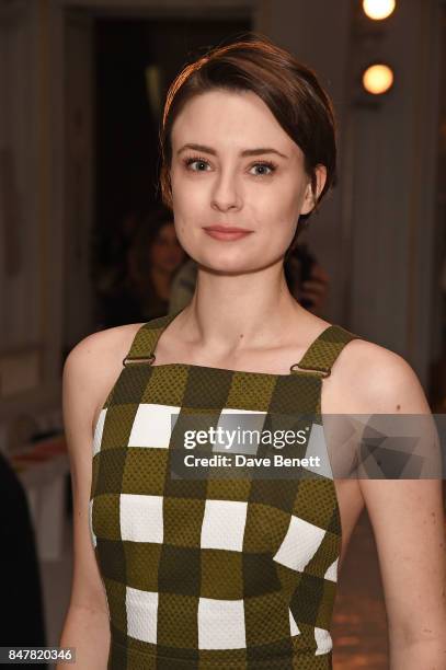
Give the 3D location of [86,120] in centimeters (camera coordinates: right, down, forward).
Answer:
(-97, -152, 785)

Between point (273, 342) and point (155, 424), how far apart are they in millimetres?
205

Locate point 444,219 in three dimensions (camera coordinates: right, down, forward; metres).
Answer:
(1.75, -0.92, 8.76)

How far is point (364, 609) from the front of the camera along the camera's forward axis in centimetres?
462

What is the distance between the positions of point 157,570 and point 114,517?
94 mm

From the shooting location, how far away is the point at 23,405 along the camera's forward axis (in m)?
6.72

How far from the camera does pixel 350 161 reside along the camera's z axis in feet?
25.5

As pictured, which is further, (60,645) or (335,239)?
(335,239)

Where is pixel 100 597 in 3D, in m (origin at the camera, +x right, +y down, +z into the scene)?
(-0.18, 0.39, 1.65)

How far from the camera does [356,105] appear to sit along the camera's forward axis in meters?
7.86

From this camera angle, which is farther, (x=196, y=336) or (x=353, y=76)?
(x=353, y=76)

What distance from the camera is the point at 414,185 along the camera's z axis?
26.6 ft

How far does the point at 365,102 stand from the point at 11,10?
2501 millimetres

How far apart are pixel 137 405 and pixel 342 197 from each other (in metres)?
6.34

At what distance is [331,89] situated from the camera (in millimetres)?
7207

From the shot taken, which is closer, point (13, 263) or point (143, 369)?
point (143, 369)

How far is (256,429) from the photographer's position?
1.49m

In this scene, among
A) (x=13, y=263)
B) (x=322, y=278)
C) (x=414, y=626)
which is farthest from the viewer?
(x=13, y=263)

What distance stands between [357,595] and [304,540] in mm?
3498

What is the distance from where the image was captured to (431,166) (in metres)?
8.27

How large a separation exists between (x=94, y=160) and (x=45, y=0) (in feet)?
9.51

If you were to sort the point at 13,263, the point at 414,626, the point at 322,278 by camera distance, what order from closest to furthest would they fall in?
the point at 414,626, the point at 322,278, the point at 13,263

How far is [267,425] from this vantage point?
1491 mm
